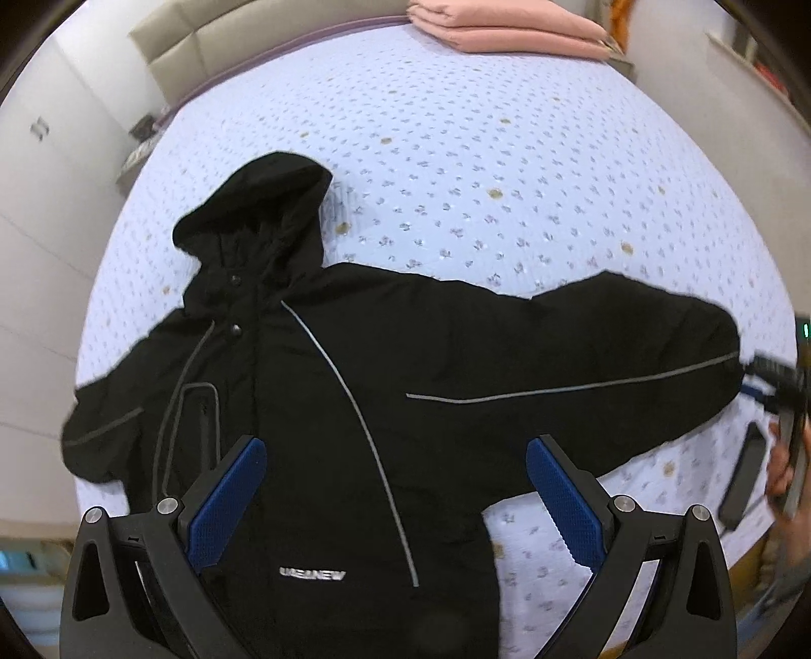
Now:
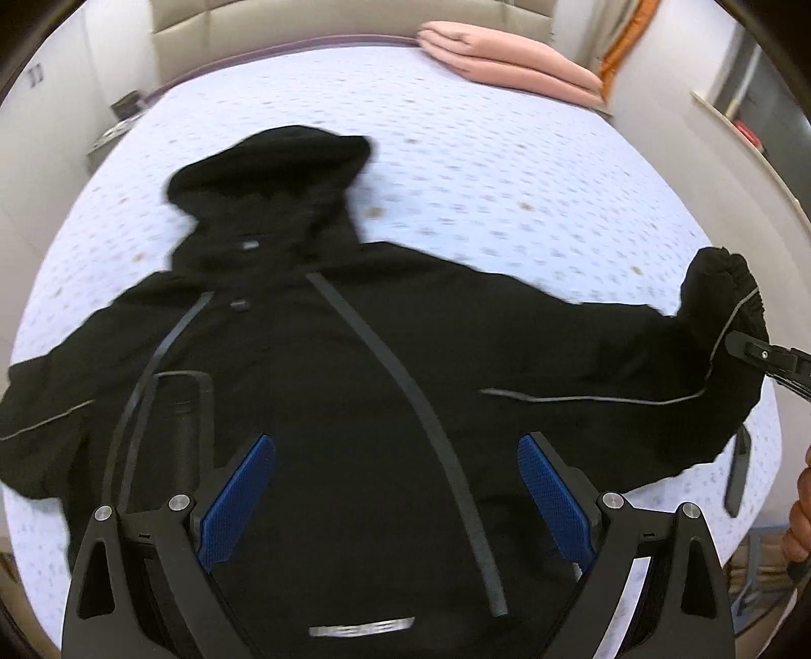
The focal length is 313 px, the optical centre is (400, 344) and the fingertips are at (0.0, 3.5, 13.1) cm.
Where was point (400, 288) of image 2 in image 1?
[349, 305]
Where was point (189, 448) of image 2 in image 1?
[208, 440]
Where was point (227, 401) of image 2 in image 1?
[230, 406]
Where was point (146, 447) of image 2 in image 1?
[182, 441]
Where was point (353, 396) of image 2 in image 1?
[309, 400]
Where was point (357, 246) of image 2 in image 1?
[319, 270]
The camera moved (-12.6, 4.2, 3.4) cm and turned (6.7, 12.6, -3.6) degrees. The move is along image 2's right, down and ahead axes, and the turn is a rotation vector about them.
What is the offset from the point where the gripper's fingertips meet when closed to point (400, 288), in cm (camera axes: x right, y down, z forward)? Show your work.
Match in image 1: (349, 305)
Lens distortion: small
Corrected for the turn = (349, 305) rotated by (-6.7, -12.6, 3.6) degrees = (277, 335)
Disparity in x = 277 − 400 = -123 px
Pixels from centre = 277 − 400 = -123 px
Depth = (focal length × move right − pixels from centre × move ahead) / disparity = (313 × (-12.6) − (-123) × 3.4) / (-123) = (-3943.8 − (-418.2)) / (-123) = -3525.6 / (-123) = 28.7 cm
Right of the camera = (x − centre x) × depth / focal length = (400 − 400) × 28.7 / 313 = 0.0 cm
Down from the camera = (y − centre y) × depth / focal length = (288 − 344) × 28.7 / 313 = -5.1 cm
Offset = (right, down, depth) − fingertips = (0.0, -5.1, 28.7) − (0.0, 3.5, 13.1) = (0.0, -8.6, 15.6) cm
Between the fingers? no
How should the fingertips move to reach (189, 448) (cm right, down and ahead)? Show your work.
Match in image 1: (208, 440)
Lens distortion: too large to triangulate
Estimated depth ≈ 20.3 cm
Right of the camera ≈ -17.3 cm
Down from the camera ≈ 8.5 cm
Offset = (right, down, depth) − fingertips = (-17.3, 8.5, 20.3) − (0.0, 3.5, 13.1) = (-17.3, 5.0, 7.2) cm
Between the fingers? no
